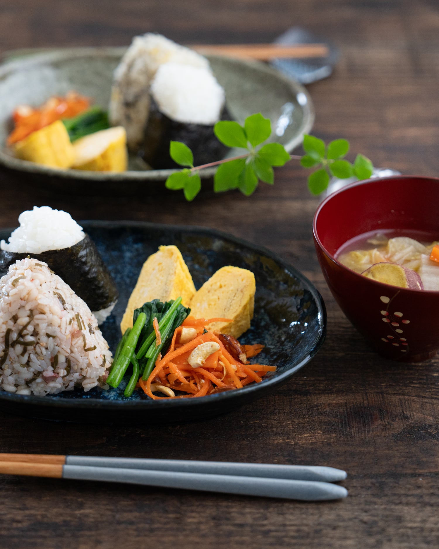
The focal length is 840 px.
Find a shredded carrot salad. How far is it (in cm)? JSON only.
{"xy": [205, 373], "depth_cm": 52.1}
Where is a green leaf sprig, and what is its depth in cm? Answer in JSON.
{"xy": [263, 160], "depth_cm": 62.8}
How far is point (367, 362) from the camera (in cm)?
56.8
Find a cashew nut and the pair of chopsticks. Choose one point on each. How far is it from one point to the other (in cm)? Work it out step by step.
Cashew nut: at (202, 353), depth ≈ 52.5 cm
Pair of chopsticks: at (265, 50), depth ≈ 99.9 cm
Offset across the image ≈ 32.4 cm
Depth offset = 99.9 − 52.5 = 47.4 cm
Straight-line distance = √(offset across the image² + depth offset²) = √(32.4² + 47.4²) = 57.4 cm
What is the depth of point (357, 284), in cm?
51.7
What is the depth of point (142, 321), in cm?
55.4
